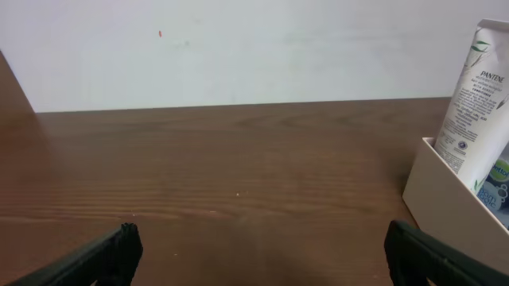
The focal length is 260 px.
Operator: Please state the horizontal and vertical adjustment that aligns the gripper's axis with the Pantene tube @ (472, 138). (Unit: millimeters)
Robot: right 194 millimeters, down 24 millimeters
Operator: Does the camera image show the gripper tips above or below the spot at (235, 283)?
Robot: above
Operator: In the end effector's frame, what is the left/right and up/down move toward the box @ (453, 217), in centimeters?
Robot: right 17.8 centimeters, down 8.9 centimeters
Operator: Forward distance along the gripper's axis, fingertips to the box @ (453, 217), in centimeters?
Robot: 10.7 centimeters
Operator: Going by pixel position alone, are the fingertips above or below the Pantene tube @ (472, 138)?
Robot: below
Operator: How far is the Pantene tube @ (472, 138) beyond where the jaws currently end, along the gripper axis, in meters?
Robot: 0.137 meters
